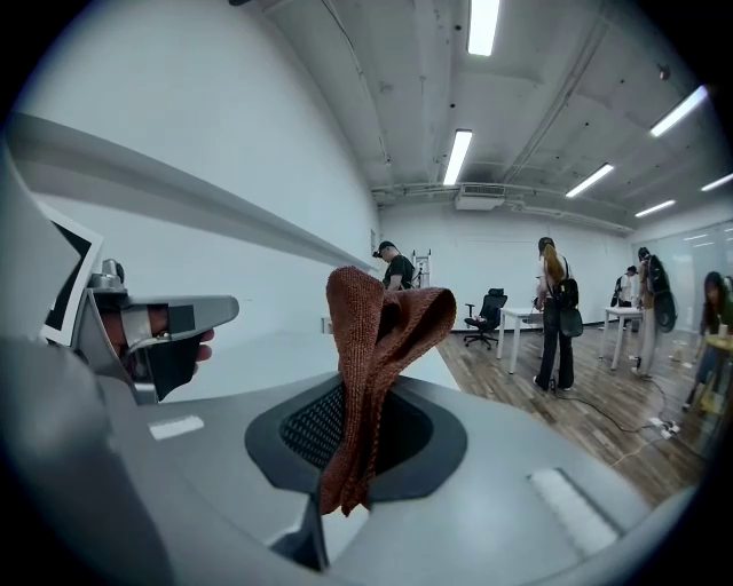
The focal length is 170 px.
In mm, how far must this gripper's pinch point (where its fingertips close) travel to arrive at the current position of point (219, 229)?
998

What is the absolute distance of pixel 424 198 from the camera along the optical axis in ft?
11.624

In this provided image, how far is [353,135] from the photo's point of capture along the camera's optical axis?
1.928 m

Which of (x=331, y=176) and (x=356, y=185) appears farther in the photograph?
(x=356, y=185)

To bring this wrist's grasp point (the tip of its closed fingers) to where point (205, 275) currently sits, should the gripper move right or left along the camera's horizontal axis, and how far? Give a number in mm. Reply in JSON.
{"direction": "left", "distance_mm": 727}

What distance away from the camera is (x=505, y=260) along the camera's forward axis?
3.162 meters

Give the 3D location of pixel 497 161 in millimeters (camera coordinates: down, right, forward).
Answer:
(-2282, 2383, 2225)

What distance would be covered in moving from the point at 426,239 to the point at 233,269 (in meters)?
3.645

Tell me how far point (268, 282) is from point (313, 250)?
64.2 cm

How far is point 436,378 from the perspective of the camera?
0.510 meters

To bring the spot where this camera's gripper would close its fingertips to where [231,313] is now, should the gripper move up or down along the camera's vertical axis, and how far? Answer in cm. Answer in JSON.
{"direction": "up", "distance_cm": 2.8}

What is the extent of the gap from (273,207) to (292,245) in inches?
17.25

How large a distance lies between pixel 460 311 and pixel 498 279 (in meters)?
1.112

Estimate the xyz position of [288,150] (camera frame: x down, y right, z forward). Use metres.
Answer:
(-0.950, -0.526, 0.942)

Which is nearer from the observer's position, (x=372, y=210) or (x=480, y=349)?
(x=480, y=349)

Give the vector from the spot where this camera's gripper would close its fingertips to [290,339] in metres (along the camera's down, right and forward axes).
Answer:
(0.244, -0.430, 0.843)

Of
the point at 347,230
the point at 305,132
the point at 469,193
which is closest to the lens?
the point at 305,132

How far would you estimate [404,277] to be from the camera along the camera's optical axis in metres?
1.638

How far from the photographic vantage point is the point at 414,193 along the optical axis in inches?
126.04

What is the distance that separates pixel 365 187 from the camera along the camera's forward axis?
290.7 centimetres

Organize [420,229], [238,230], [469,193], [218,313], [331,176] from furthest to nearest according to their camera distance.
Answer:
[420,229] > [469,193] > [331,176] > [238,230] > [218,313]

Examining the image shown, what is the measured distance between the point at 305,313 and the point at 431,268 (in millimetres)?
2938

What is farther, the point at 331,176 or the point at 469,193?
the point at 469,193

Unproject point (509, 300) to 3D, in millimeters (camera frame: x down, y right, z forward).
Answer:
(255, 3156, 3141)

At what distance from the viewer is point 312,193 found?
126.9 centimetres

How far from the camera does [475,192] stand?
2.786 meters

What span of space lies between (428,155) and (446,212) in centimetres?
146.4
